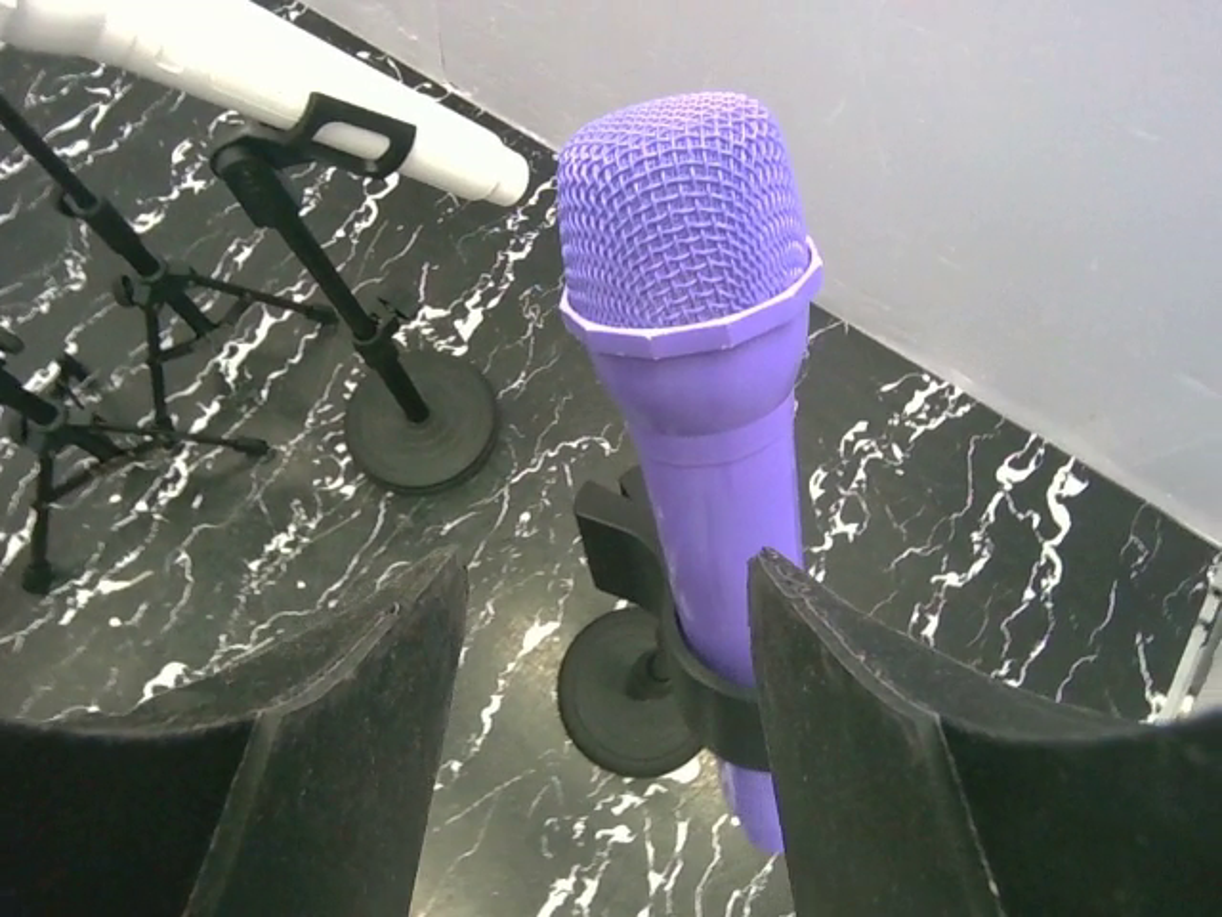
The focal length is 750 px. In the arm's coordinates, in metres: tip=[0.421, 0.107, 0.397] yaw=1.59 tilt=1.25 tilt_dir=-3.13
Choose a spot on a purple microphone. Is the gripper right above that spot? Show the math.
Purple microphone: at (694, 268)
Where the gripper would land: (592, 709)
Offset right in the picture ≈ 0.014 m
Offset up in the picture ≈ 0.037 m
Picture right, in the arm's axes = (cos(yaw), sin(yaw)) = (cos(1.59), sin(1.59)) = (-0.019, 1.000)
Picture up, in the arm's axes = (-sin(yaw), cos(yaw)) = (-1.000, -0.019)
Move = offset right × picture right + offset up × picture up = 0.014 × (-0.019, 1.000) + 0.037 × (-1.000, -0.019) = (-0.037, 0.013) m
Target = tip + move = (0.421, 0.107) + (-0.037, 0.013) = (0.384, 0.120) m
Length of the move = √((-0.037)² + 0.013²) = 0.039 m
Lined up (within 0.02 m)? 0.039 ≥ 0.02, so no
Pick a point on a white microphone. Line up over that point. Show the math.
White microphone: at (226, 52)
Where the gripper would land: (592, 709)
Offset right in the picture ≈ -0.118 m
Offset up in the picture ≈ 0.167 m
Picture right, in the arm's axes = (cos(yaw), sin(yaw)) = (cos(1.59), sin(1.59)) = (-0.019, 1.000)
Picture up, in the arm's axes = (-sin(yaw), cos(yaw)) = (-1.000, -0.019)
Move = offset right × picture right + offset up × picture up = -0.118 × (-0.019, 1.000) + 0.167 × (-1.000, -0.019) = (-0.165, -0.121) m
Target = tip + move = (0.421, 0.107) + (-0.165, -0.121) = (0.256, -0.014) m
Length of the move = √((-0.165)² + (-0.121)²) = 0.205 m
Lined up already (within 0.02 m)? 0.205 ≥ 0.02, so no
